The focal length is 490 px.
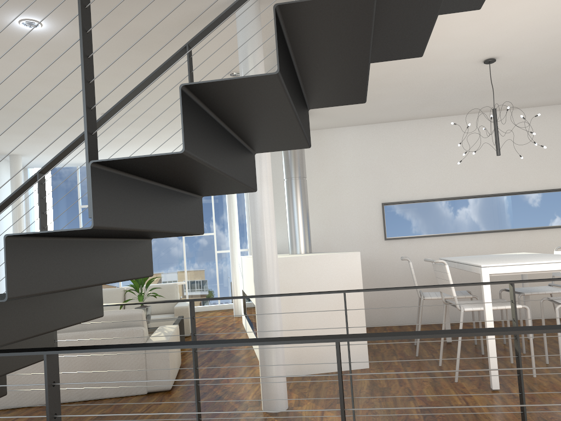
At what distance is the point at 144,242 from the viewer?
208 cm

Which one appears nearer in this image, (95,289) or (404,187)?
(95,289)

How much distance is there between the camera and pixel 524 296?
13.4 feet

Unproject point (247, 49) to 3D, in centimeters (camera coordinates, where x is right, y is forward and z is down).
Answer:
(-19, 281, -101)

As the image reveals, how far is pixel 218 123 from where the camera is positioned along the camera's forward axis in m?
1.52

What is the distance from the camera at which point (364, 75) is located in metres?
1.70

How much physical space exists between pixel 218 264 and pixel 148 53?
465 cm

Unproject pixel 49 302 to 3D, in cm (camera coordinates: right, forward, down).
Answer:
(-85, 179, 29)

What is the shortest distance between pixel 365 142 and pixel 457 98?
110cm

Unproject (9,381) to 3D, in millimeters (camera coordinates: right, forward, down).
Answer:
(-1749, 3135, 1020)

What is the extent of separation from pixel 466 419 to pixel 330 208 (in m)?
3.20

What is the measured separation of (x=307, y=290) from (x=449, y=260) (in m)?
1.17

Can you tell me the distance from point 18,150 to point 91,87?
5812mm

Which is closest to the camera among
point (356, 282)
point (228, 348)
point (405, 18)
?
point (405, 18)

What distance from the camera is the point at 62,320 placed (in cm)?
187

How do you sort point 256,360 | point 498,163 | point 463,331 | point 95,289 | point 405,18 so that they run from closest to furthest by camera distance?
1. point 463,331
2. point 405,18
3. point 95,289
4. point 256,360
5. point 498,163

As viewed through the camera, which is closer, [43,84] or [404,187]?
[43,84]

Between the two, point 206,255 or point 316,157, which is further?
point 206,255

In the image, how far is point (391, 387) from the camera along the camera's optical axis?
3024mm

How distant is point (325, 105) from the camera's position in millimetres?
2031

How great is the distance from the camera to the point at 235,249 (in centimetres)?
681

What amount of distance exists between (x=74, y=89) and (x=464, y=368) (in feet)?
12.6

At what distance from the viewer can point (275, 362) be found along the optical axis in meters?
2.73
